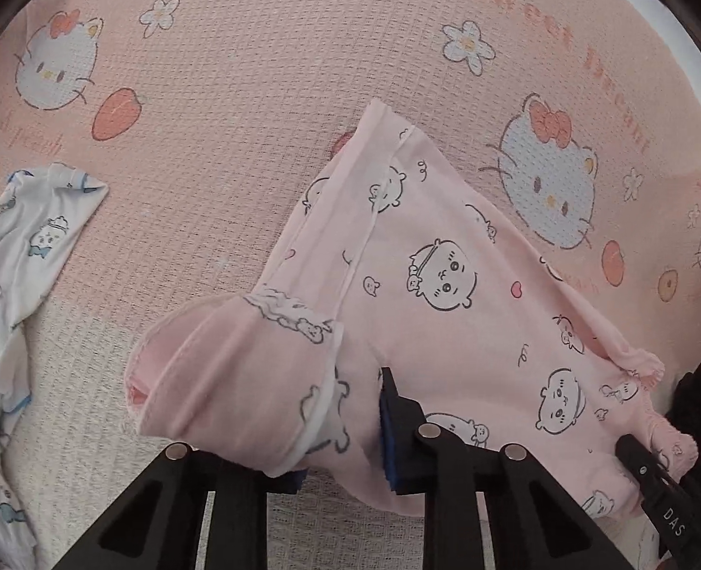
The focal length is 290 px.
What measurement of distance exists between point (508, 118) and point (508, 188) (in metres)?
0.068

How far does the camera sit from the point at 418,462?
67mm

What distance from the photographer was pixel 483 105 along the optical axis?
0.634ft

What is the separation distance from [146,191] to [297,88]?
136mm

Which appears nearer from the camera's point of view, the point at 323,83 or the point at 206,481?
the point at 206,481

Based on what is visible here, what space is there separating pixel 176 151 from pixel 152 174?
0.025 m

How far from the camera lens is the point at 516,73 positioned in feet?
0.592

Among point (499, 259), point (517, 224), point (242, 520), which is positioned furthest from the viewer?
point (517, 224)

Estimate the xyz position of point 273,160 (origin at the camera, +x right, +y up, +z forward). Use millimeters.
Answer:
(-52, 85, 179)

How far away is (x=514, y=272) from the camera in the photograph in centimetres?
15.5

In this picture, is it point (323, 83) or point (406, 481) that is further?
point (323, 83)

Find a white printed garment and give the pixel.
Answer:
(15, 279)

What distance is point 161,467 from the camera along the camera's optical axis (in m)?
0.053

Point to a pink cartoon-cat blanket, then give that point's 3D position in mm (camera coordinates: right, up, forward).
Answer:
(264, 72), at (-68, 171, 179)

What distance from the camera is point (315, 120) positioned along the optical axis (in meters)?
0.186

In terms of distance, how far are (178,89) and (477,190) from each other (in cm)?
26.8

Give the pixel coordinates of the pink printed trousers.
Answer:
(443, 279)

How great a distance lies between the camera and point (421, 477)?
0.062 metres

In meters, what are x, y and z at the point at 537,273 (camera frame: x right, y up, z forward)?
(0.121, 0.009, 0.159)

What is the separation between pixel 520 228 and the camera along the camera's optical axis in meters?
0.218
